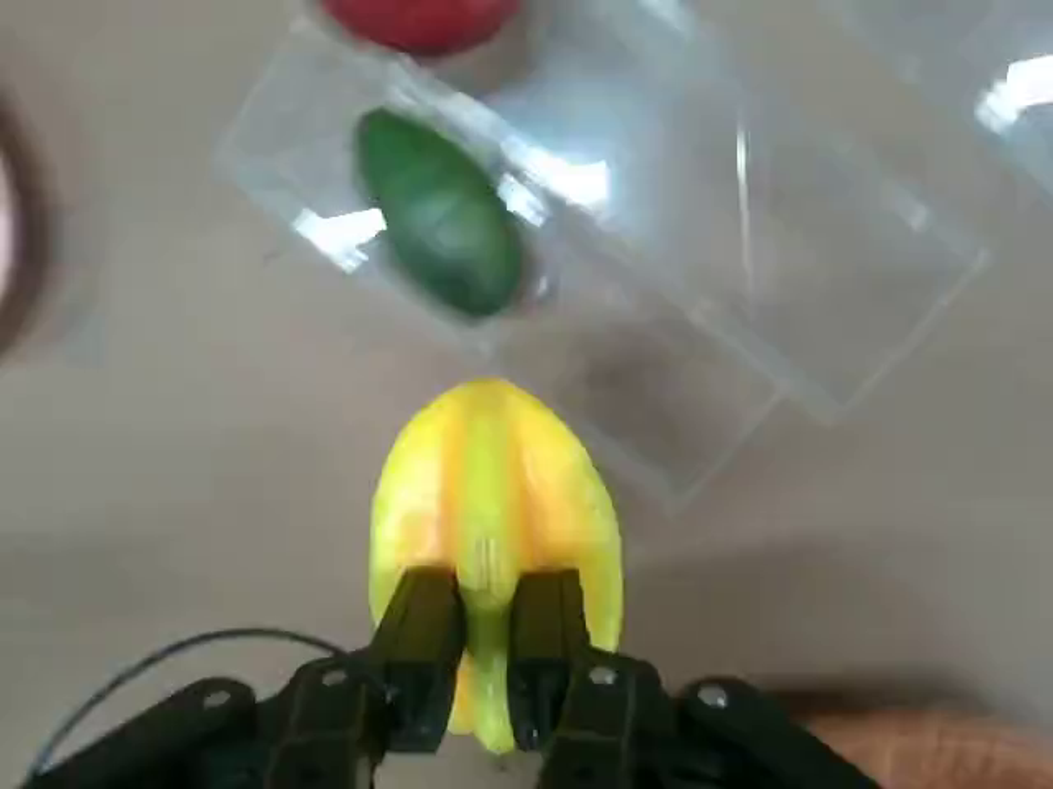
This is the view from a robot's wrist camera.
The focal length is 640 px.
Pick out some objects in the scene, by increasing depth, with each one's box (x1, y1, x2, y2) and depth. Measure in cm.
green avocado: [355, 108, 525, 319]; 24.6 cm
clear plastic bag: [219, 0, 984, 501]; 32.5 cm

